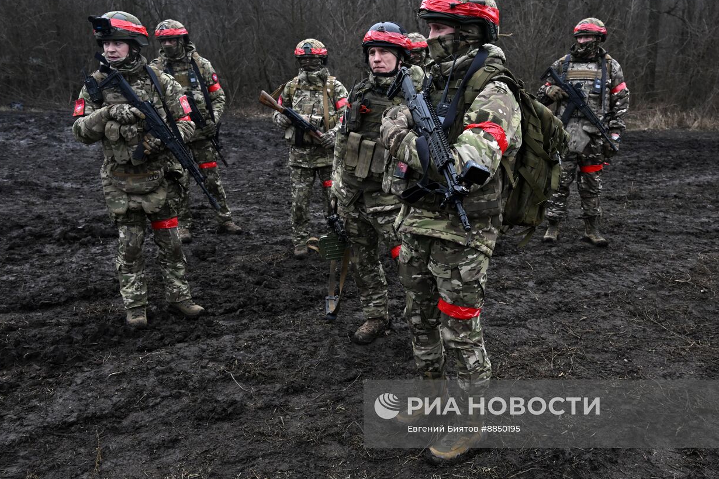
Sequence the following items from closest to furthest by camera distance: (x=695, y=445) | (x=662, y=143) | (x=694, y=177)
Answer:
(x=695, y=445) → (x=694, y=177) → (x=662, y=143)

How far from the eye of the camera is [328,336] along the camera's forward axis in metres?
4.49

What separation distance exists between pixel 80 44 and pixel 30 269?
15.9 metres

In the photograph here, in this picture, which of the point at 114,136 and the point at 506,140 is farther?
the point at 114,136

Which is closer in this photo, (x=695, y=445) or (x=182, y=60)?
(x=695, y=445)

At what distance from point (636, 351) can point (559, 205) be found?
2.75 metres

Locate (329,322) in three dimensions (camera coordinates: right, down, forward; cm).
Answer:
(-24, 69, 472)

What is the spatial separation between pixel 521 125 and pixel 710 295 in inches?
131

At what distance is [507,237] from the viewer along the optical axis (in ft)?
22.6

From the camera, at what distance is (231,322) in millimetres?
4718

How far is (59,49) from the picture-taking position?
18.3 metres

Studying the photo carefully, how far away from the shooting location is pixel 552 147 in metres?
2.93

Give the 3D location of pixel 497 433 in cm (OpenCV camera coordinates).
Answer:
(81, 113, 331)

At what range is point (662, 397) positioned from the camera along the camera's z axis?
11.8ft

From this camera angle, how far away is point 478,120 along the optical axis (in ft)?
8.32

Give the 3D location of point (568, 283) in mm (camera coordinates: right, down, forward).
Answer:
(2016, 429, 5460)

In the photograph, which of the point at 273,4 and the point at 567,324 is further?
the point at 273,4

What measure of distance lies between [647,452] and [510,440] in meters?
0.73

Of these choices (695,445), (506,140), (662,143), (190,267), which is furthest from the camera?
(662,143)

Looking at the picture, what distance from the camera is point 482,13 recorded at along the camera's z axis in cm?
272

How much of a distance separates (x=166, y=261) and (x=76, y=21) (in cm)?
1748

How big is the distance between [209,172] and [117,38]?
2.92m

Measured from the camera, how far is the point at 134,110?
4148 millimetres
